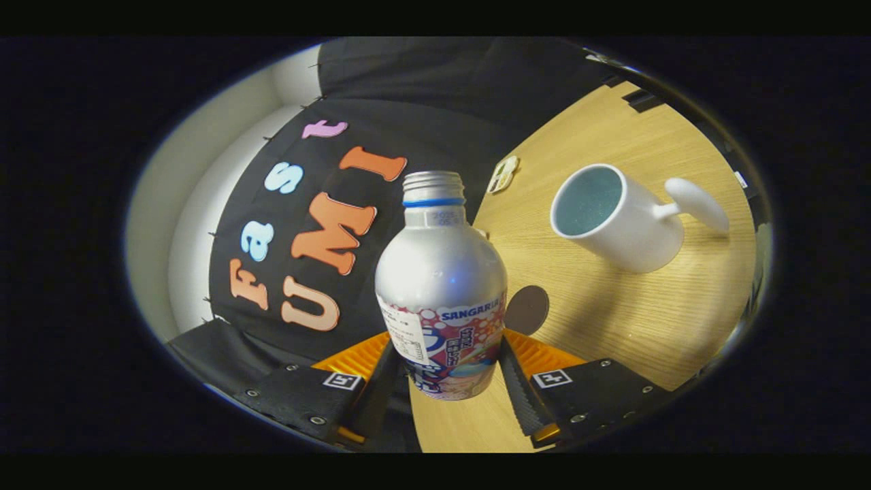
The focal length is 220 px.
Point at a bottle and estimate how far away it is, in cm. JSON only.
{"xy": [439, 273], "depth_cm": 8.4}
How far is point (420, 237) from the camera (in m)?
0.09
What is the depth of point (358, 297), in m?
0.76
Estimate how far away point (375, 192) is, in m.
0.74
